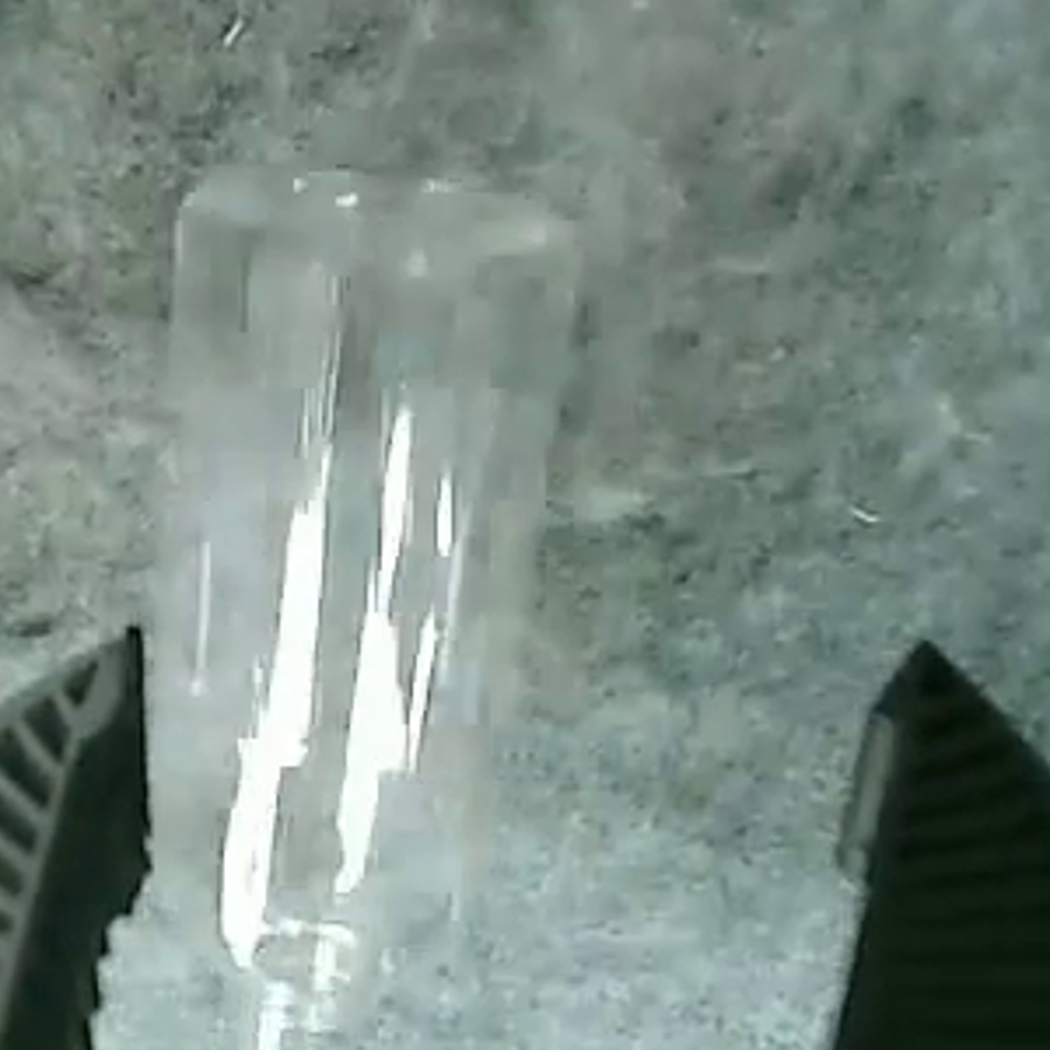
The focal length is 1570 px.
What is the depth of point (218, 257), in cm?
19.6
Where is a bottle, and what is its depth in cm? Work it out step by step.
Position in the image: (372, 327)
Opposite edges: (151, 620), (511, 643)
Size in pixels = sqrt((511 - 151)**2 + (643 - 620)**2) = 361 px
Physical size ~ 5.0 cm
Depth = focal length * physical size / size in pixels = 1570 * 5.0 / 361 = 21.7 cm
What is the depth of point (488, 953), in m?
0.239
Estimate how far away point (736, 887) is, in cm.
23.3
